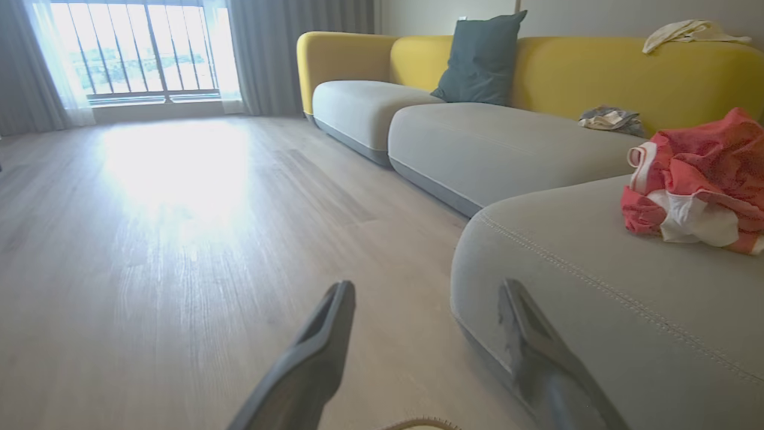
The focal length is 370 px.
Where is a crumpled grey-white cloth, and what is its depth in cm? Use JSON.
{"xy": [609, 119], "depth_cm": 120.6}
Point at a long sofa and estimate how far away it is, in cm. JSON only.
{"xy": [620, 81], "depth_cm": 133.2}
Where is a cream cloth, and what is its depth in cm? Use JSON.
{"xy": [690, 31], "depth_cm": 123.6}
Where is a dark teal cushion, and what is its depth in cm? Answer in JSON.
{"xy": [481, 58], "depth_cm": 175.3}
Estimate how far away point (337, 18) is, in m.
3.239
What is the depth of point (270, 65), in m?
3.109
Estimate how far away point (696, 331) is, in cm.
38.3
